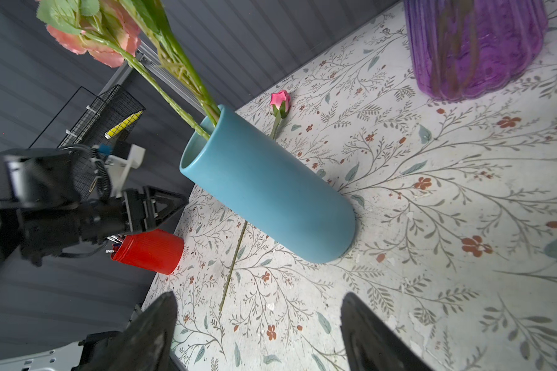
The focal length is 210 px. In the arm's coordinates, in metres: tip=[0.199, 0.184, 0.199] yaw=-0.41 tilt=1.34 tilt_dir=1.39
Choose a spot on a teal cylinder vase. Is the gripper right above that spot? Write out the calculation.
Teal cylinder vase: at (238, 165)
Going straight down, the gripper lands at: (401, 353)
Error right in the picture ≈ -0.020 m
Error up in the picture ≈ 0.106 m
Picture right, in the arm's axes = (cos(yaw), sin(yaw)) = (cos(-0.41), sin(-0.41)) = (0.917, -0.399)
Picture up, in the arm's axes = (-sin(yaw), cos(yaw)) = (0.399, 0.917)
Move = error right · picture right + error up · picture up = -0.020 · (0.917, -0.399) + 0.106 · (0.399, 0.917) = (0.024, 0.105) m
Target = tip + move = (0.199, 0.184) + (0.024, 0.105) = (0.223, 0.289) m
Length of the move = √(0.024² + 0.105²) = 0.108 m
Lined up (within 0.02 m)? 0.108 ≥ 0.02, so no
